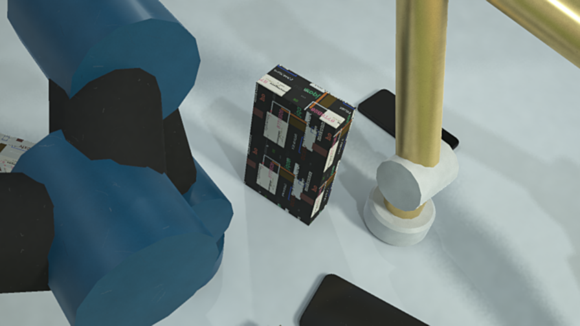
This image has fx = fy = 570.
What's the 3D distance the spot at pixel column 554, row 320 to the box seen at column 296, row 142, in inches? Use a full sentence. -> The direct distance between the spot at pixel column 554, row 320 and the box seen at column 296, row 142 works out to 14.0 inches.
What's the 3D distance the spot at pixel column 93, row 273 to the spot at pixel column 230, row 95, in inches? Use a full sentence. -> The direct distance between the spot at pixel column 93, row 273 and the spot at pixel column 230, row 95 works out to 21.6 inches.
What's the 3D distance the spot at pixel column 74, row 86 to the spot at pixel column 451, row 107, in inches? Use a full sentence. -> The direct distance between the spot at pixel column 74, row 86 and the spot at pixel column 451, row 107 works out to 25.6 inches.
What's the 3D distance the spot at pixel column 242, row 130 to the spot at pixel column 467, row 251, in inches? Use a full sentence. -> The direct distance between the spot at pixel column 242, row 130 and the spot at pixel column 467, row 251 works out to 12.9 inches.
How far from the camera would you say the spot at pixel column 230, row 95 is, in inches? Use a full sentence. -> The distance between the lens and the spot at pixel column 230, row 95 is 32.1 inches.
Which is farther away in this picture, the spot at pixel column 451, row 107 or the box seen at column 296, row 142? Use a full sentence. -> Of the spot at pixel column 451, row 107 and the box seen at column 296, row 142, the camera is farther from the spot at pixel column 451, row 107.
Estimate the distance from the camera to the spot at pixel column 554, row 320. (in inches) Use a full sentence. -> The spot at pixel column 554, row 320 is at a depth of 25.3 inches.
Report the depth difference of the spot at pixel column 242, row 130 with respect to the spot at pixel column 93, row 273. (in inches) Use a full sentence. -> The difference in camera distance, the spot at pixel column 242, row 130 minus the spot at pixel column 93, row 273, is 19.1 inches.
